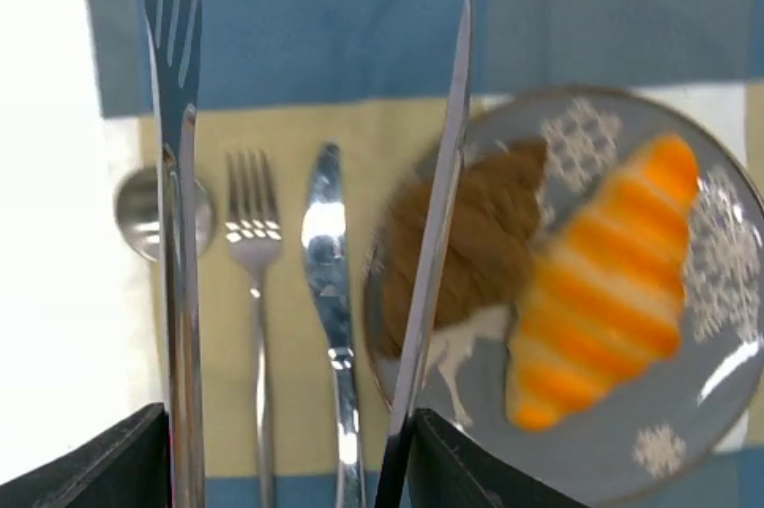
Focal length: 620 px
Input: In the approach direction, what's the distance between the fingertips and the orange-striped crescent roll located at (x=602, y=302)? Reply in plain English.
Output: The remaining forward travel before the fingers are even with the orange-striped crescent roll located at (x=602, y=302) is 11.0cm.
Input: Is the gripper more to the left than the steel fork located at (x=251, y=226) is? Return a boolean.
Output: False
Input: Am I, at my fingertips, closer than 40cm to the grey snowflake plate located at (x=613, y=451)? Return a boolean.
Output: True
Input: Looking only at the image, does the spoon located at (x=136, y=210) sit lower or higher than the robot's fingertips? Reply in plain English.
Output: The spoon located at (x=136, y=210) is higher in the image.
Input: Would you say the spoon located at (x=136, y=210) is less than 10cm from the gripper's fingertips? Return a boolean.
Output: False
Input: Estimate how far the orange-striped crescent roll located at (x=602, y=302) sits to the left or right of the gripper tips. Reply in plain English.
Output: The off-center distance of the orange-striped crescent roll located at (x=602, y=302) from the gripper centerline is 13.4cm to the right.
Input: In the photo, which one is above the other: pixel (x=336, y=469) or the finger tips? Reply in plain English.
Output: The finger tips appear above pixel (x=336, y=469) in the photo.
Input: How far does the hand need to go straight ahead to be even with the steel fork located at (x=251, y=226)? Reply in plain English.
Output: Only counting the approach direction, the steel fork located at (x=251, y=226) is forward of the fingertip plane by 16.9cm.
